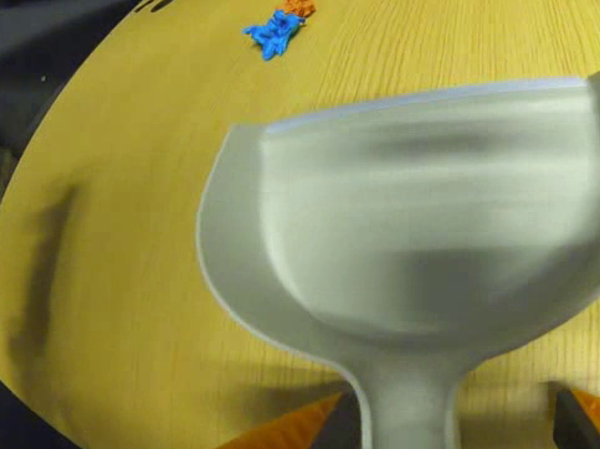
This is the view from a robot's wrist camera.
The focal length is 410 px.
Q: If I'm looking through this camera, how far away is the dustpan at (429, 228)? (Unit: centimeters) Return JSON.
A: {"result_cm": 16.7}
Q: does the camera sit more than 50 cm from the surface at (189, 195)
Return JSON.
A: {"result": false}
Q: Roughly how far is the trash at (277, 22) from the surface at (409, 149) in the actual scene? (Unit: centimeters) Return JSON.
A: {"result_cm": 18.2}
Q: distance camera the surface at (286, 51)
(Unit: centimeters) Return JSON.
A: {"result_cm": 28.2}
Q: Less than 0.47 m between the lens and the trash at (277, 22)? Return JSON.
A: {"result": true}
